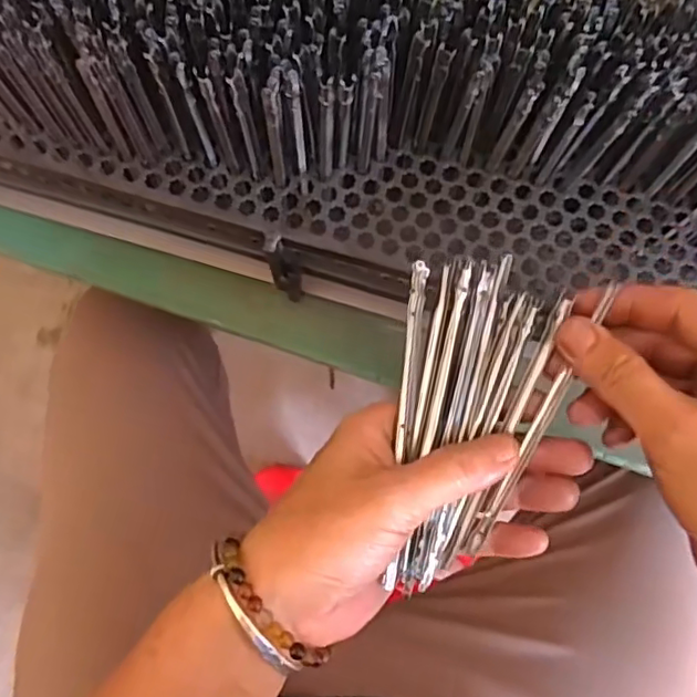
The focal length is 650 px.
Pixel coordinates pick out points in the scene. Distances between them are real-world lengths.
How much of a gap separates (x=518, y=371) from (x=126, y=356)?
1.057ft

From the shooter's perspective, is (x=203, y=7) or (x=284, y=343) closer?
(x=203, y=7)

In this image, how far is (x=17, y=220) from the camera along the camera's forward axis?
399 mm

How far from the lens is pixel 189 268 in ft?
1.275

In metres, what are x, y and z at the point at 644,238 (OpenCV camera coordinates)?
(0.139, -0.052, 0.305)

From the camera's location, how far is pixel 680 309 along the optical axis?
0.249 metres

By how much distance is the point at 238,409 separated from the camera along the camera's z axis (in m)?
0.912

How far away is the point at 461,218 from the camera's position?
30.8 cm

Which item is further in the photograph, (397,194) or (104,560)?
(104,560)

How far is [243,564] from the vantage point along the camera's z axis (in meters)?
0.241

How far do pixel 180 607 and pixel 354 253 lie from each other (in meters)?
0.169

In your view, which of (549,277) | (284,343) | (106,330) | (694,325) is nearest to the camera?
(694,325)

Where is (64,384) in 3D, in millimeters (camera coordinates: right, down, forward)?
(-215, 27, 493)

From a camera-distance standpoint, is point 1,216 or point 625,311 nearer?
point 625,311

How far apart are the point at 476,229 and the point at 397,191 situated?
0.042 meters

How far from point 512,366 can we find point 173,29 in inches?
7.52

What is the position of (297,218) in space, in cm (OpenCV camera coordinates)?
(-2.4, -6.1, 30.8)

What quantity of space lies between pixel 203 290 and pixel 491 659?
29.6cm

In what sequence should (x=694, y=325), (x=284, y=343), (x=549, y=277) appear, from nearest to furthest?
1. (x=694, y=325)
2. (x=549, y=277)
3. (x=284, y=343)

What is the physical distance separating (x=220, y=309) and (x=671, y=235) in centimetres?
24.4

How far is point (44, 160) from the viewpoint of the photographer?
1.033 ft

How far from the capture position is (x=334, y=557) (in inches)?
9.24

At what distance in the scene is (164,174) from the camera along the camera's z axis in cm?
31.6
